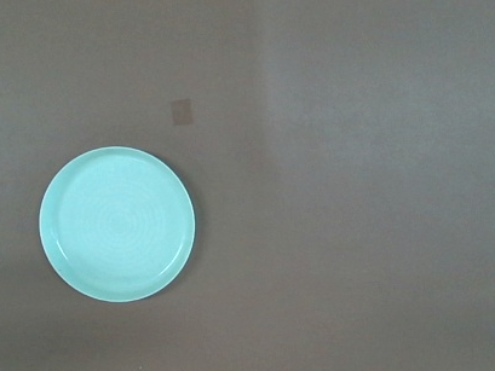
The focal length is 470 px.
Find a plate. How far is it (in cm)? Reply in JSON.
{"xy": [116, 209], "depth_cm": 56.6}
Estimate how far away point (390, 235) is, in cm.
56.4
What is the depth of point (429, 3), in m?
0.538
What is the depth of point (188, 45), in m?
0.547
